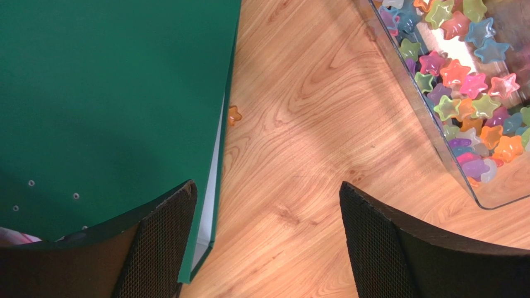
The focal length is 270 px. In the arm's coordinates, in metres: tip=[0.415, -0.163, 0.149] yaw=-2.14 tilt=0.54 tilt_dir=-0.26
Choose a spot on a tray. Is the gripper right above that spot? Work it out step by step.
Tray: at (438, 133)
Going straight down, the gripper lands at: (293, 123)
Offset right in the image ≈ 0.128 m
Offset up in the image ≈ 0.005 m, after correcting for the viewing angle (in raw pixels, the point is below the landing spot)
Image right, in the arm's axes = (cos(yaw), sin(yaw)) = (cos(-2.14), sin(-2.14)) = (-0.539, -0.842)
Image up, in the arm's axes = (-sin(yaw), cos(yaw)) = (0.842, -0.539)
Move = offset right * image right + offset up * image up = 0.128 * (-0.539, -0.842) + 0.005 * (0.842, -0.539) = (-0.065, -0.110) m
Goal = tip + move = (0.415, -0.163) + (-0.065, -0.110) = (0.350, -0.273) m
Length of the move = sqrt((-0.065)^2 + (-0.110)^2) = 0.128 m
Lined up (within 0.02 m)? 0.128 >= 0.02, so no
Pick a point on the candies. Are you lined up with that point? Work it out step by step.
Candies: at (457, 71)
Going straight down, the gripper lands at: (293, 123)
Offset right in the image ≈ 0.136 m
Offset up in the image ≈ 0.055 m
Image right, in the arm's axes = (cos(yaw), sin(yaw)) = (cos(-2.14), sin(-2.14)) = (-0.539, -0.842)
Image up, in the arm's axes = (-sin(yaw), cos(yaw)) = (0.842, -0.539)
Move = offset right * image right + offset up * image up = 0.136 * (-0.539, -0.842) + 0.055 * (0.842, -0.539) = (-0.027, -0.144) m
Goal = tip + move = (0.415, -0.163) + (-0.027, -0.144) = (0.388, -0.307) m
Length of the move = sqrt((-0.027)^2 + (-0.144)^2) = 0.147 m
Lined up (within 0.02 m)? 0.147 >= 0.02, so no
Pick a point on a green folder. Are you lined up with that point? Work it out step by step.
Green folder: at (112, 93)
Going straight down, the gripper lands at: (293, 123)
Offset right in the image ≈ -0.164 m
Offset up in the image ≈ 0.032 m
Image right, in the arm's axes = (cos(yaw), sin(yaw)) = (cos(-2.14), sin(-2.14)) = (-0.539, -0.842)
Image up, in the arm's axes = (-sin(yaw), cos(yaw)) = (0.842, -0.539)
Move = offset right * image right + offset up * image up = -0.164 * (-0.539, -0.842) + 0.032 * (0.842, -0.539) = (0.115, 0.121) m
Goal = tip + move = (0.415, -0.163) + (0.115, 0.121) = (0.530, -0.042) m
Length of the move = sqrt(0.115^2 + 0.121^2) = 0.167 m
Lined up (within 0.02 m)? 0.167 >= 0.02, so no
